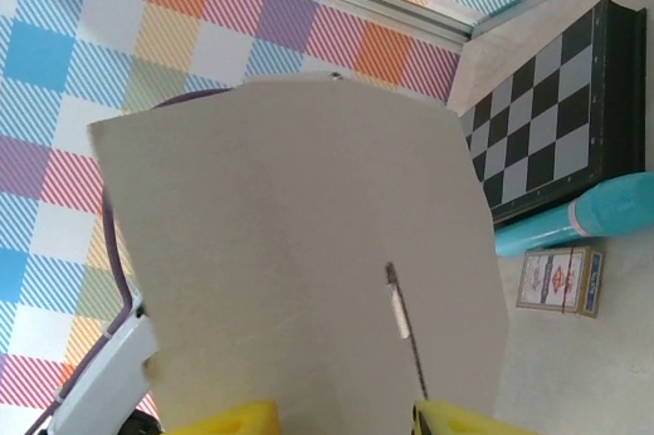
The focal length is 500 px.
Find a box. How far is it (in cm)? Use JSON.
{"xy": [561, 278], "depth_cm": 43.7}
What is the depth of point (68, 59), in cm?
76.6
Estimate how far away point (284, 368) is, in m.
0.10
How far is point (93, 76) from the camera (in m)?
0.78
